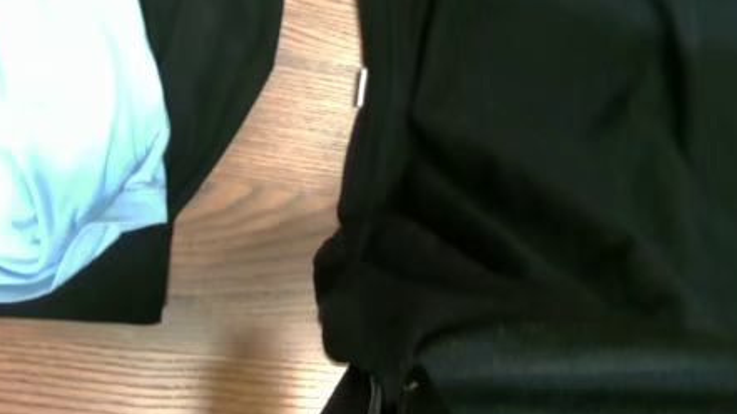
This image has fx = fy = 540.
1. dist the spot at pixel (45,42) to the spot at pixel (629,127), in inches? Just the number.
15.5
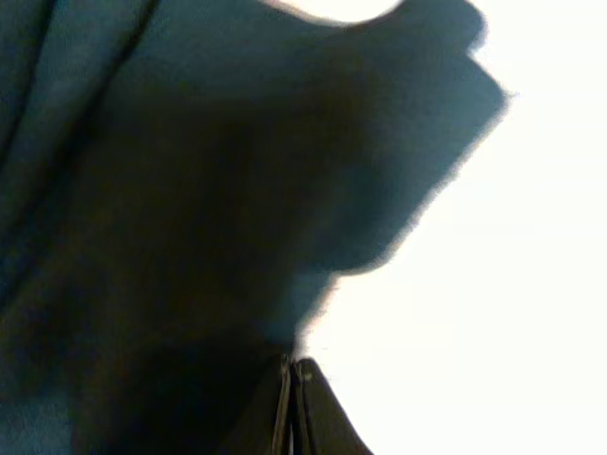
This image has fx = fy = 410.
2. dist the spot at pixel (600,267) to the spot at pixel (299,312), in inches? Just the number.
3.3
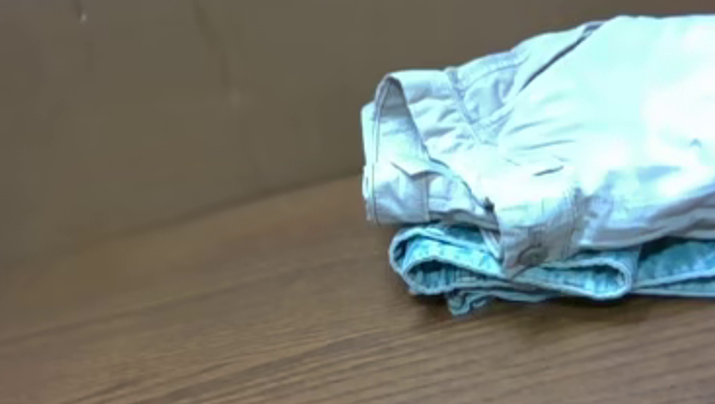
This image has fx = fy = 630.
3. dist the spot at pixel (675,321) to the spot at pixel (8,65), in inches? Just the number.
22.4
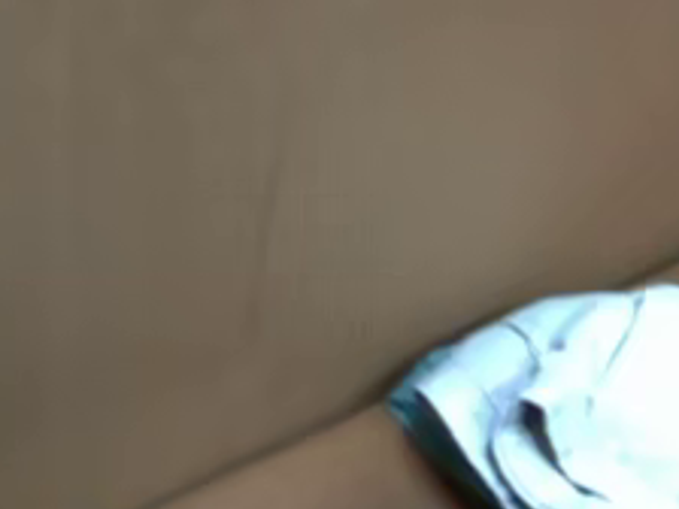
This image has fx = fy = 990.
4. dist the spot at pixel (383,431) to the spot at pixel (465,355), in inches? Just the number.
4.0
